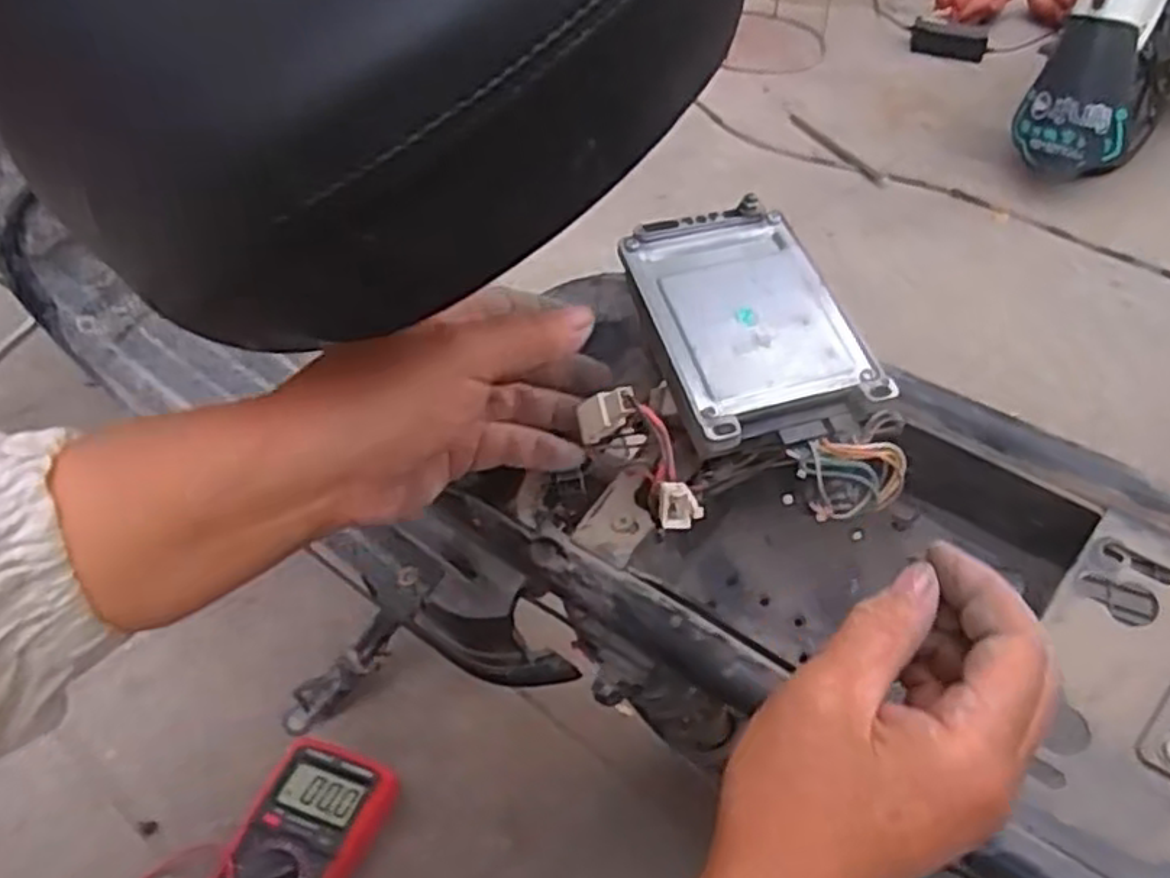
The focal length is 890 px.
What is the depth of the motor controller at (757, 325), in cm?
37.7
